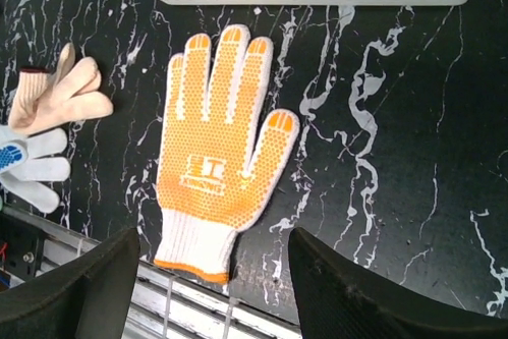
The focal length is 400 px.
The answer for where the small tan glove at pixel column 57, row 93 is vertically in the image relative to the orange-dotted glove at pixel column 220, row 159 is up.
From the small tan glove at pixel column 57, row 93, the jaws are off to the right as seen in the photo.
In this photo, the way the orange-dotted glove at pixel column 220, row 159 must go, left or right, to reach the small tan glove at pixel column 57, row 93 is left.
